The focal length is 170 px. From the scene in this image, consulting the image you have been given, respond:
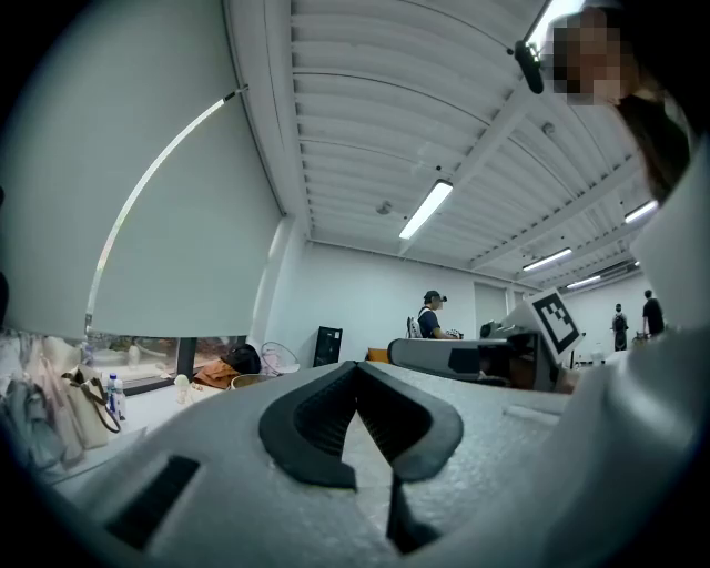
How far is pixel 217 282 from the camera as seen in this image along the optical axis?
123.1 centimetres

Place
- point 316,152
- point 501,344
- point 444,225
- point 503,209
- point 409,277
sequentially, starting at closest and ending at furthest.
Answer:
1. point 501,344
2. point 316,152
3. point 503,209
4. point 444,225
5. point 409,277

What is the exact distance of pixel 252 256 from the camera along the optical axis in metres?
1.797

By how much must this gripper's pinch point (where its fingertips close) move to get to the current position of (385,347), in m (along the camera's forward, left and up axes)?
(3.033, -0.581, -1.310)

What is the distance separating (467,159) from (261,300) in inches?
119.97

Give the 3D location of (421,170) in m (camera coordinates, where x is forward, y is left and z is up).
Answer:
(1.782, -0.805, 1.341)

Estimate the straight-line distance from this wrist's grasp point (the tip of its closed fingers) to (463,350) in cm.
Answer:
7.7

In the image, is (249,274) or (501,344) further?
(249,274)

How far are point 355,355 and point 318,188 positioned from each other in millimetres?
2978

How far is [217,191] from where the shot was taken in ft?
3.304

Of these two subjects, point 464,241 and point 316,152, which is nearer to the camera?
point 316,152

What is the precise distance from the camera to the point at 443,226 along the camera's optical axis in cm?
276.1

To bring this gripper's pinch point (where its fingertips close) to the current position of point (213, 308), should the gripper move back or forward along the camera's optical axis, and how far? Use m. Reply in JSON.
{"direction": "forward", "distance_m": 1.085}

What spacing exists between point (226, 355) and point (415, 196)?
3.110m

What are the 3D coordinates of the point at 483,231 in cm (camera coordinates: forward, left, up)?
(261.1, -235.9, 88.2)

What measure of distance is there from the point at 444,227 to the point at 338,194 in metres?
1.946

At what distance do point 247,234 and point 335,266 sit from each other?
2.057 meters

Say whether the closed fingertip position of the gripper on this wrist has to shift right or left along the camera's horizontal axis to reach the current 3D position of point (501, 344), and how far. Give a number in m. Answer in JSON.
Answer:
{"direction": "right", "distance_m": 0.111}

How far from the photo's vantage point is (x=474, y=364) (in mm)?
107

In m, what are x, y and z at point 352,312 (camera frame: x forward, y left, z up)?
(3.279, 0.068, -0.664)

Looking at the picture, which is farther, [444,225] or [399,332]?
[399,332]

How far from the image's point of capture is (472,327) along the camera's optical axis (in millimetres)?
3494

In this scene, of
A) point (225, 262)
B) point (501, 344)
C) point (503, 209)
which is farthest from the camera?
point (503, 209)

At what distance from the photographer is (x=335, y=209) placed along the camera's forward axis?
276.1 cm

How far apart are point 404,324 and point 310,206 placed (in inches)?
114.82

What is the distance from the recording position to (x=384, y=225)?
119.29 inches

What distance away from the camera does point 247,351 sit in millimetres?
1573
